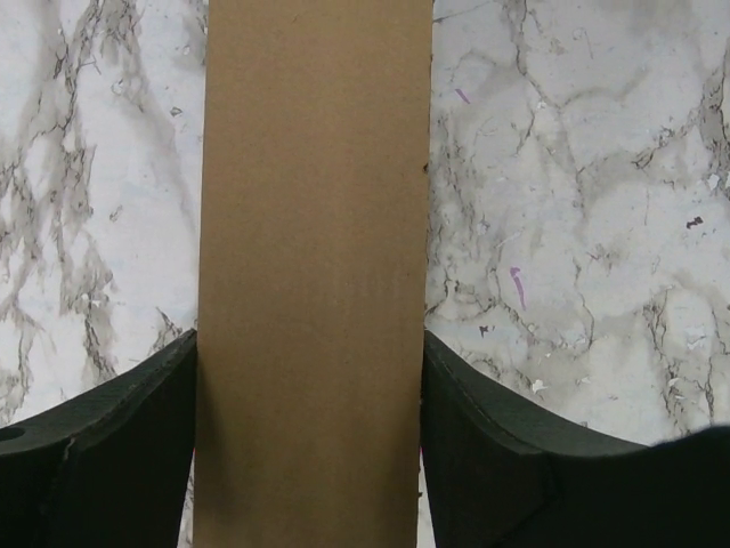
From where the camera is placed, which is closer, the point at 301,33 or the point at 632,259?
the point at 301,33

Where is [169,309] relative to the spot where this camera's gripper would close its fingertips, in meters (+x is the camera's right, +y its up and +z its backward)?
(-0.112, -0.003, -0.170)

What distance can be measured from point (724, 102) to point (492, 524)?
0.325 meters

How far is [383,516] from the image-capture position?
5.02 inches

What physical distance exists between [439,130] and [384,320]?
8.40 inches

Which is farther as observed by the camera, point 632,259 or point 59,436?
point 632,259

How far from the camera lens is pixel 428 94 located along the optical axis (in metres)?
0.126

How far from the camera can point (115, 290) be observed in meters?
0.321

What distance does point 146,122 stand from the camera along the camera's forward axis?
32.1 cm

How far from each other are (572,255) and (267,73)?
0.235 m

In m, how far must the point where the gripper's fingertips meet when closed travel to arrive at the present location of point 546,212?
0.211

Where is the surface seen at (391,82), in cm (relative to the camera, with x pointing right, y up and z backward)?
(0.7, 4.9, -12.8)

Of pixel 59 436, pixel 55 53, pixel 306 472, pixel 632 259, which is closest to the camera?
pixel 59 436

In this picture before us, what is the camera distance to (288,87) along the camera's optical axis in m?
0.129

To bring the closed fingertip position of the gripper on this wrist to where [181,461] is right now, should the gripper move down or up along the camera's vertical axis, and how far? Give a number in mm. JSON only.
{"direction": "down", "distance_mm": 26}

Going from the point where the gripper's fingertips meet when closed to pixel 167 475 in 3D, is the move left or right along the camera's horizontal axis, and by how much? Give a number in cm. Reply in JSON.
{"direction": "left", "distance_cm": 2.7}

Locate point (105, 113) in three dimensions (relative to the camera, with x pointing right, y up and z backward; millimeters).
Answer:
(-176, 109, -323)

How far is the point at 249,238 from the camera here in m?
0.127

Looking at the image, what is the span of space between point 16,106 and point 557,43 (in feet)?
1.180

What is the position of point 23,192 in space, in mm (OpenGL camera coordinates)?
(-237, 57, -325)

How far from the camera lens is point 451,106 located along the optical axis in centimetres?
31.0

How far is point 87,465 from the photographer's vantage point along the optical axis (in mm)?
71

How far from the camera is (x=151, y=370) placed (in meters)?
0.107

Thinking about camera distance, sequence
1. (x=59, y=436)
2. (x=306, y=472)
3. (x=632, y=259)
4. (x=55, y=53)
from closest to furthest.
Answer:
1. (x=59, y=436)
2. (x=306, y=472)
3. (x=632, y=259)
4. (x=55, y=53)

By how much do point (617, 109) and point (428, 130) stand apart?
232mm

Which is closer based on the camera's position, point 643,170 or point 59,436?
point 59,436
